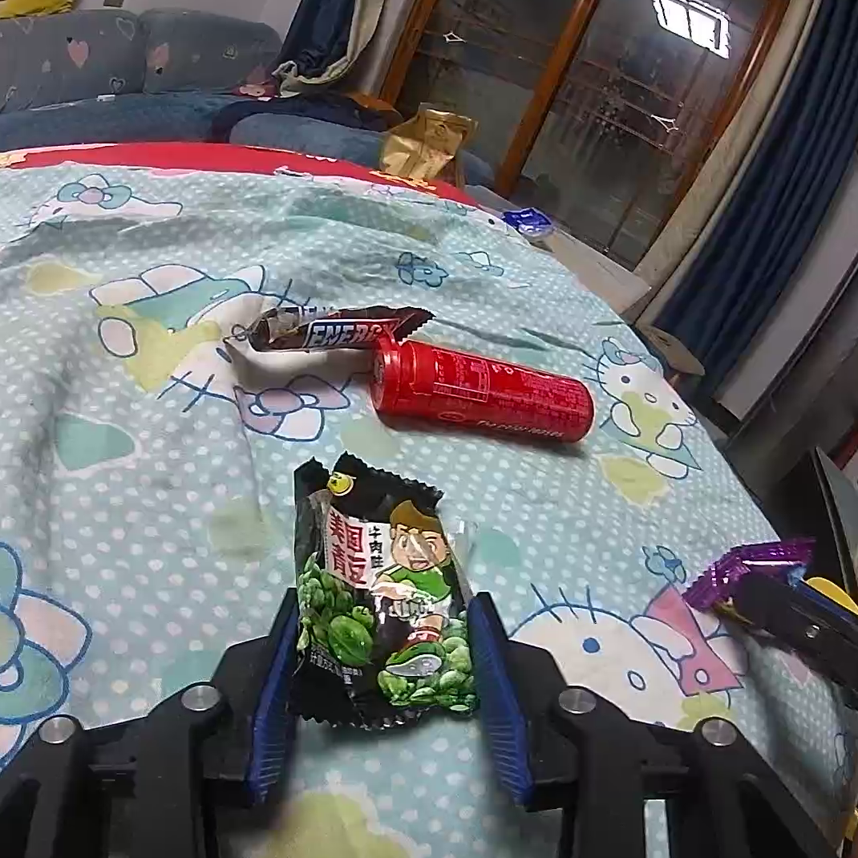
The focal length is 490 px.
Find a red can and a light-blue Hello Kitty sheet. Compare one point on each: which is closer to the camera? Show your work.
Red can: pixel (417, 378), depth ≈ 17.5 cm
Light-blue Hello Kitty sheet: pixel (25, 444), depth ≈ 10.9 cm
Compare the depths: 10.9 < 17.5
Answer: light-blue Hello Kitty sheet
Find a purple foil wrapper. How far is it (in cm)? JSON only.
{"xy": [778, 556], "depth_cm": 15.2}
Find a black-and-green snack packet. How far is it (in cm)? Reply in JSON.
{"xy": [382, 592], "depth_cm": 11.9}
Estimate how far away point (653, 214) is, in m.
1.792
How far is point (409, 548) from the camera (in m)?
0.130
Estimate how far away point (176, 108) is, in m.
1.395
